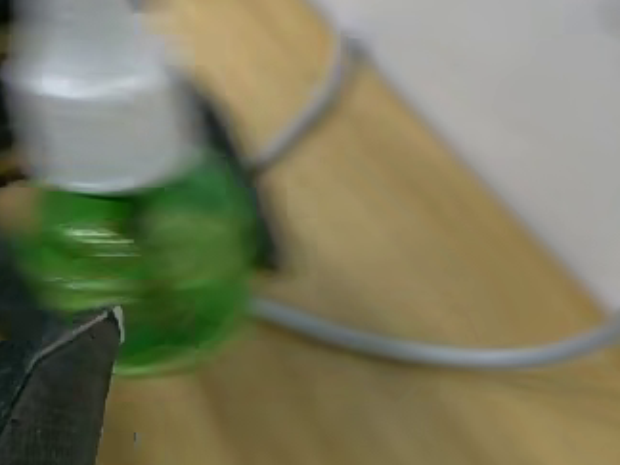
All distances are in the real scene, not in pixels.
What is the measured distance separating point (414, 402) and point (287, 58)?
0.209 meters

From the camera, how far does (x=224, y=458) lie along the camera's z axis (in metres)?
0.240

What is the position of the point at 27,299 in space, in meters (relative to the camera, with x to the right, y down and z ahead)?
(-0.053, 0.013, 0.141)

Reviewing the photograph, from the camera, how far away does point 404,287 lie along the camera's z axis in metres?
0.283

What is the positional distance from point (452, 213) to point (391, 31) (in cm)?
10.0

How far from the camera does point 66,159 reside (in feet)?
0.445

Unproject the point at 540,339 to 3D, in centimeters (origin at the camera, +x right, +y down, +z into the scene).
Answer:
(8.2, 3.8, 26.2)

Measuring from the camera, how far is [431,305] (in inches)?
10.90

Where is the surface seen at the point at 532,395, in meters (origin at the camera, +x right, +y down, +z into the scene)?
(0.075, 0.055, 0.249)

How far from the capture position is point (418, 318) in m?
0.273

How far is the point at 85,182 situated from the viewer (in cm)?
13.8

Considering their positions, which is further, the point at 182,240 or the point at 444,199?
the point at 444,199

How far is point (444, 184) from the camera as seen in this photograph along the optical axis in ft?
1.050

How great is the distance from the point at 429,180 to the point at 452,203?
16 millimetres

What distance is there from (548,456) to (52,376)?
193mm

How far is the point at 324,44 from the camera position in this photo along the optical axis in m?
0.396

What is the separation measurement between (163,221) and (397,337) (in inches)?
5.53

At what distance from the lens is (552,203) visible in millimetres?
280

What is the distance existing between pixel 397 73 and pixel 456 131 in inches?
2.02

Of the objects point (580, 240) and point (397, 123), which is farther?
point (397, 123)

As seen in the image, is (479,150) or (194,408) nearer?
(194,408)

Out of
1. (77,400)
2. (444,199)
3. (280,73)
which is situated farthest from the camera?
(280,73)

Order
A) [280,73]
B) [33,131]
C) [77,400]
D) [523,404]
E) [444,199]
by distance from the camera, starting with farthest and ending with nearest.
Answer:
[280,73] → [444,199] → [523,404] → [33,131] → [77,400]
